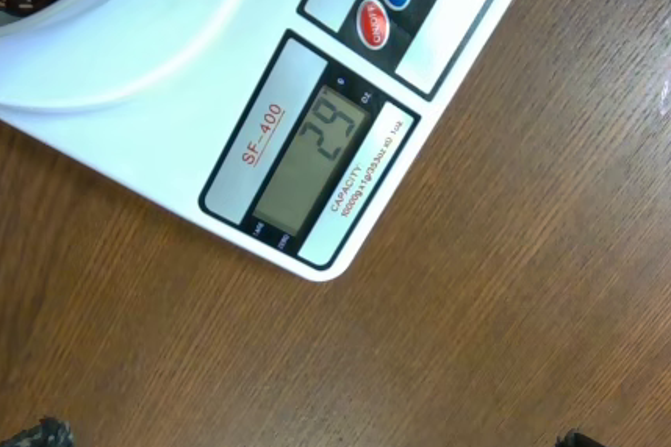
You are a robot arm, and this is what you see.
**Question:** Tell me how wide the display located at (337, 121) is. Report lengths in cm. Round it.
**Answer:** 2 centimetres.

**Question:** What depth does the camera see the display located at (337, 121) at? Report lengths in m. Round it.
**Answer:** 0.18 metres.

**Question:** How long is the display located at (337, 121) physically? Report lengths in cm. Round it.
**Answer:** 5 centimetres.

